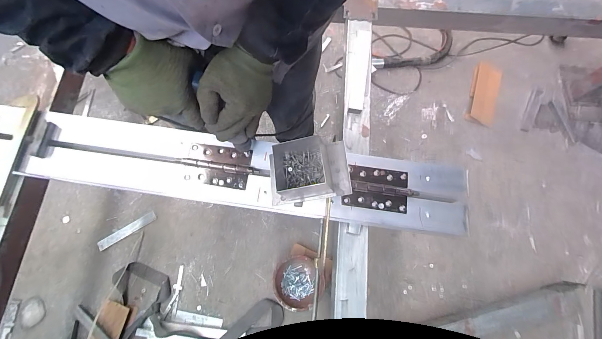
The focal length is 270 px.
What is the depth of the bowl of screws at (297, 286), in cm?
108.8
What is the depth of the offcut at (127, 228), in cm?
116.8
